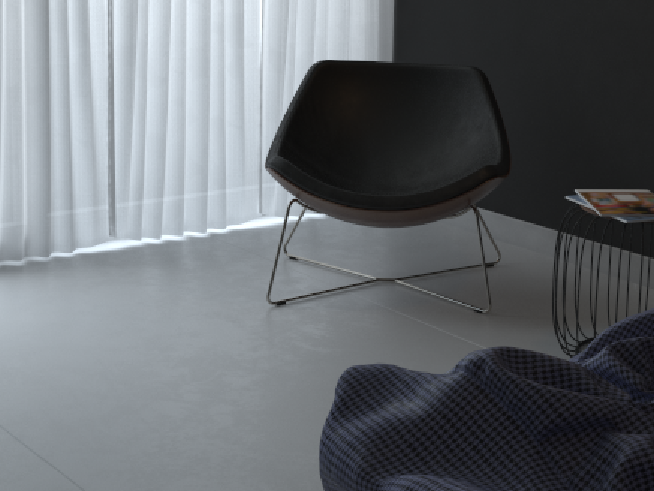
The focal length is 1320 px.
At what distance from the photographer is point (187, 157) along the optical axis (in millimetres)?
4909

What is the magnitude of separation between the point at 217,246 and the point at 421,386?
121 inches

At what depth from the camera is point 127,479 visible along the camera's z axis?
2966 mm

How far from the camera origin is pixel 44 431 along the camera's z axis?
10.6 feet

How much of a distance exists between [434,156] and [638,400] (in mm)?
2711

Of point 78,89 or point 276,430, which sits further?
point 78,89

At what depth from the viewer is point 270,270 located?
14.9 ft

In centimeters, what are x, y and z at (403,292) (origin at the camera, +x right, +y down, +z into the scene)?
(25, 15, 429)

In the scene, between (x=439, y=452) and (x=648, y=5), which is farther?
(x=648, y=5)

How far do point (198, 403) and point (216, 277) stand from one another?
3.60 ft

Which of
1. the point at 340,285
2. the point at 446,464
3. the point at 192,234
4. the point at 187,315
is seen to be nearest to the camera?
the point at 446,464

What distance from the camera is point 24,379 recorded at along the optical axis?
3548mm

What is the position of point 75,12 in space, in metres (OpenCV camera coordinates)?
(-0.84, -0.78, 4.50)

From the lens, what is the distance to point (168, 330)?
393 centimetres

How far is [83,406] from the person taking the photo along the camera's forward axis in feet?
11.1

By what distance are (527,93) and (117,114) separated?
1447 millimetres

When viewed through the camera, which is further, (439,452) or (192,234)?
(192,234)

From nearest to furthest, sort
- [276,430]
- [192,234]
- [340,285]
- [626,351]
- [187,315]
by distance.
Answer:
[626,351] < [276,430] < [187,315] < [340,285] < [192,234]

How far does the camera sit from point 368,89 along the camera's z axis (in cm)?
458

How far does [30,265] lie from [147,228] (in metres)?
0.47

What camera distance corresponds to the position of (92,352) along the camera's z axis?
3743 millimetres

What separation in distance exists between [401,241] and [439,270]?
1.28 ft

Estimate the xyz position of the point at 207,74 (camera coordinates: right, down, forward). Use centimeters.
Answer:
(-43, -62, 479)
